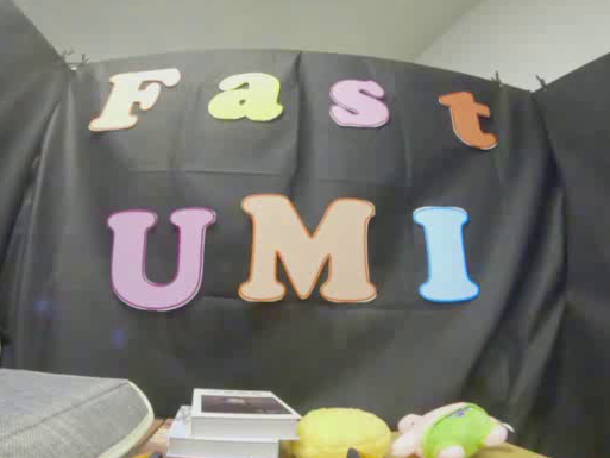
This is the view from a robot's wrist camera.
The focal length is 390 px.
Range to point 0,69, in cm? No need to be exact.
93 centimeters.
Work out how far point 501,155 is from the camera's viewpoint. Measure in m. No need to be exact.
1.29 meters.
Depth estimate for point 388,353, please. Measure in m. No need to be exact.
1.01 meters.
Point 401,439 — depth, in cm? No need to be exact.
58 centimeters.
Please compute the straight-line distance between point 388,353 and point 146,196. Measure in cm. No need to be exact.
87 centimeters.
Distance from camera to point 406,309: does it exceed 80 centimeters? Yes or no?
Yes.
